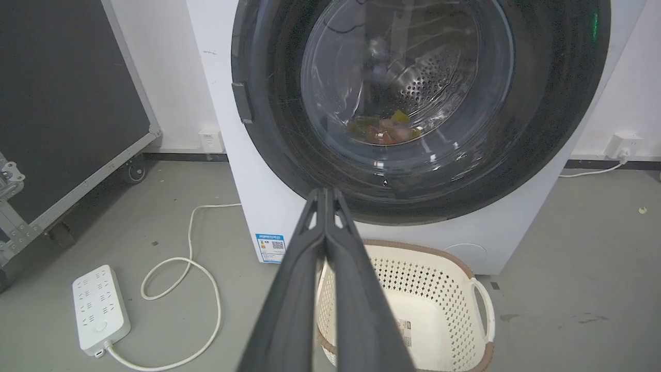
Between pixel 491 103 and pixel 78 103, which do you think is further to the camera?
pixel 78 103

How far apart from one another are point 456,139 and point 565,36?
0.630 ft

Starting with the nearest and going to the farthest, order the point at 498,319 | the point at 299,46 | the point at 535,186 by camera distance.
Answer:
the point at 299,46
the point at 535,186
the point at 498,319

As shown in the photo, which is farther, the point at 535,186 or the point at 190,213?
the point at 190,213

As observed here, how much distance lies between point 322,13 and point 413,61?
0.508 feet

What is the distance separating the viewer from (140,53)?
0.932 metres

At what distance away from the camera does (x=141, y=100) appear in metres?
1.011

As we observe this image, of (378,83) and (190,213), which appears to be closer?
(378,83)

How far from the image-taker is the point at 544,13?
0.287 metres

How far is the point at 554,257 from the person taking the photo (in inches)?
26.70

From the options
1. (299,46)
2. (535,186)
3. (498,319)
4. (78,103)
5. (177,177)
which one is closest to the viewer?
(299,46)

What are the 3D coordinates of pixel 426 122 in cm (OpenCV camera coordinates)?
(17.2, -10.3, 44.2)

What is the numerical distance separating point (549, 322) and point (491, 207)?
32.4 centimetres

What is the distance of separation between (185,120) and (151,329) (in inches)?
32.57

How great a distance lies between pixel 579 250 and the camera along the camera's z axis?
68.6 cm

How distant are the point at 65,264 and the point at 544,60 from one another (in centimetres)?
124.8

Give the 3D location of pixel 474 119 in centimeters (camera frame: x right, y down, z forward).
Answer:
(24.0, -10.1, 41.0)

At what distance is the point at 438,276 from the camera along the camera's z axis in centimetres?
55.1

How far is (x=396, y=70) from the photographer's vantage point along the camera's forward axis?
0.401 meters

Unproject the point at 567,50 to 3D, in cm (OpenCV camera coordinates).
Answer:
(30.0, -16.4, 29.9)

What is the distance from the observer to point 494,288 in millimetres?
618

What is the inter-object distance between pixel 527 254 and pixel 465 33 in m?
0.650

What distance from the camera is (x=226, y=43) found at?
0.364 metres
